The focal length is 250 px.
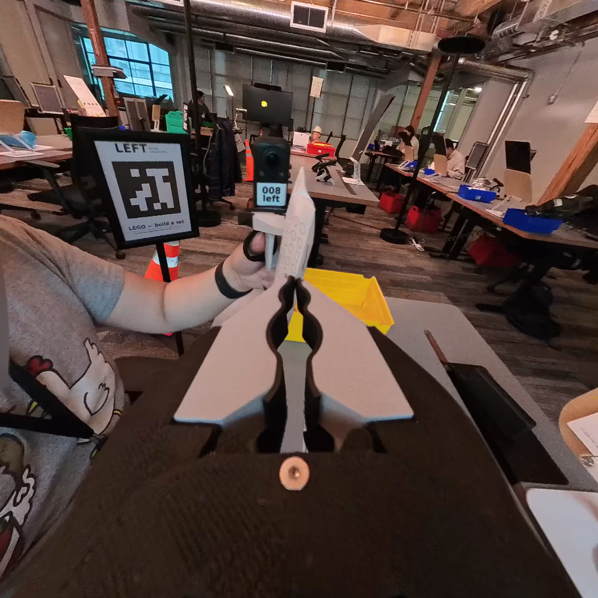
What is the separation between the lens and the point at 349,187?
189.8cm

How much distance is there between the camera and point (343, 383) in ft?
0.241

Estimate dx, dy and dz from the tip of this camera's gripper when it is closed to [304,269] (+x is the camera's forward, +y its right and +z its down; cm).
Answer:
(0.6, 0.5, -0.5)

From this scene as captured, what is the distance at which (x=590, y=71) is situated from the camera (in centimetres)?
420.6

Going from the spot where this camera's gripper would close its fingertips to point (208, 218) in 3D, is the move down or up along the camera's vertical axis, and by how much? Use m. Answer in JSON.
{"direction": "up", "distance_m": 0.925}

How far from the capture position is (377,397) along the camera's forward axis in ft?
0.227

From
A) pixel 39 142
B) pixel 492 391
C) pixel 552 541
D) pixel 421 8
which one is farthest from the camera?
pixel 421 8

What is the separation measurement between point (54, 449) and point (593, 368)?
2.824 metres

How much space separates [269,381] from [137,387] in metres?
0.630

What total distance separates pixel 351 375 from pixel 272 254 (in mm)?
205

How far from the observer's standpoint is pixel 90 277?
38.1 centimetres

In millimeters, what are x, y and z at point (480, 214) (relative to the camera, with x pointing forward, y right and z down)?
(2353, 1702, -790)

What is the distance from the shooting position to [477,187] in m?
2.567

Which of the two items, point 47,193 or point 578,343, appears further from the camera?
point 578,343

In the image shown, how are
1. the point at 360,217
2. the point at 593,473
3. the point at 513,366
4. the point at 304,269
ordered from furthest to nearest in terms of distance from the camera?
the point at 360,217 → the point at 513,366 → the point at 593,473 → the point at 304,269

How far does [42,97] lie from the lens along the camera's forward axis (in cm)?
330.9

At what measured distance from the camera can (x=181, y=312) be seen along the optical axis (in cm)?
43.6

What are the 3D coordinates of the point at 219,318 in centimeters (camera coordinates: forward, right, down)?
(64.9, -20.5, 5.1)

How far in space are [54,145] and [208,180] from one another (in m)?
1.307

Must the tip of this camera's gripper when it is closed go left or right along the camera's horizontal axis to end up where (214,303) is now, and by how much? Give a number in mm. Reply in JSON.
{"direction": "left", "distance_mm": 138}

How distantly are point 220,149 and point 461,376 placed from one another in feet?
10.225

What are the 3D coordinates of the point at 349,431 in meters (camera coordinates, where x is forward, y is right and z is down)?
(0.067, 0.014, 0.035)

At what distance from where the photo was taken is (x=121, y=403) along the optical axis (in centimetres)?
40.2

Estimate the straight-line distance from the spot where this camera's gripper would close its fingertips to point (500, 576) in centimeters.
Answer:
13.2

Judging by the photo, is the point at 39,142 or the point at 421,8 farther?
the point at 421,8

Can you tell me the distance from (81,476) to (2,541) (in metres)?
0.079

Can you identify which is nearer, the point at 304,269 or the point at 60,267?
the point at 304,269
